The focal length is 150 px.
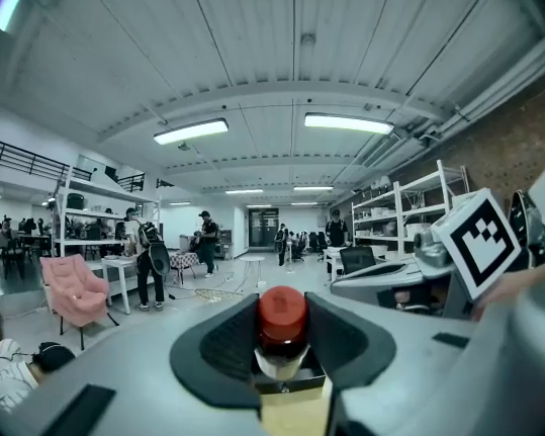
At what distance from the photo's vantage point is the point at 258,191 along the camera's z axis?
15.638 ft

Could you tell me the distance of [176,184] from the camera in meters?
4.337

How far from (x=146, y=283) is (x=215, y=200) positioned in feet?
11.970

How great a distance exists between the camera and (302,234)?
510.9 cm

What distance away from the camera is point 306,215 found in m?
5.203

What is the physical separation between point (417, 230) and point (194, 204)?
6.182 m

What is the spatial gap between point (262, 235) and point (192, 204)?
2.804 meters

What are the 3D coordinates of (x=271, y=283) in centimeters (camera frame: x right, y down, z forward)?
(-2.9, 152.9, 337.9)

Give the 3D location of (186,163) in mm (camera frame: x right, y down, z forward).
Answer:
(-2259, -1434, 3616)

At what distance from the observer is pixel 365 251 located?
1.753 metres

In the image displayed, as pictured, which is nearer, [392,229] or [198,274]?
[392,229]

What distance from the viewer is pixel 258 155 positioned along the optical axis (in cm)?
338.7

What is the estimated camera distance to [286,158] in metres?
3.454

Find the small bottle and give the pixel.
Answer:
(284, 309)

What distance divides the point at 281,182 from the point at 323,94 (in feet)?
11.637

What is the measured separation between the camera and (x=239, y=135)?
102.89 inches

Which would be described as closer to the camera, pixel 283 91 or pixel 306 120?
pixel 283 91

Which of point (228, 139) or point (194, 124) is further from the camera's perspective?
point (228, 139)
